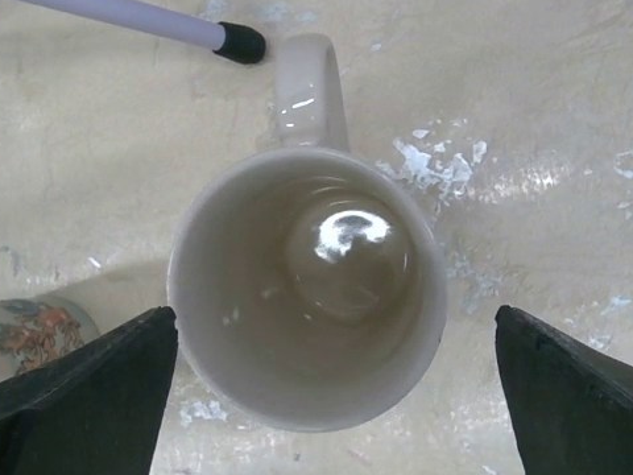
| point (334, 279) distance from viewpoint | 313 mm. |
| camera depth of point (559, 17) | 292 mm. |
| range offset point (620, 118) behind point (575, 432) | 191 mm. |
